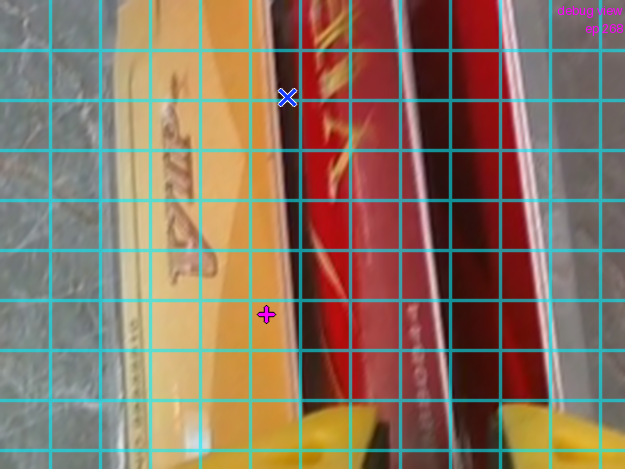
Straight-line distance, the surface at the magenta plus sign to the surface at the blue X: 3 cm.
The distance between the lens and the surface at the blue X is 12 cm.
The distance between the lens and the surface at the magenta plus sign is 12 cm.
